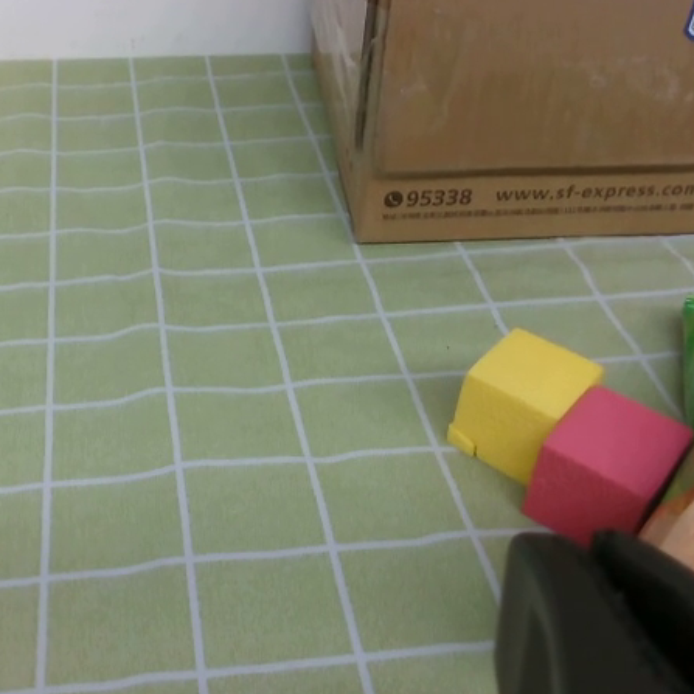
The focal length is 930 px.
Edge to edge, how wide is the yellow cube located at x=530, y=381? Report lengths in centimeters. 3.4 centimeters
What's the physical length of the yellow cube located at x=530, y=381? Report lengths in centimeters. 5.0 centimeters
Distance, the pink block located at x=606, y=460 to the yellow cube located at x=530, y=381? Report lengths in centimeters. 4.1 centimeters
How far from the camera would you say the pink block located at x=606, y=460 is? Report lengths in centimeters. 30.5 centimeters
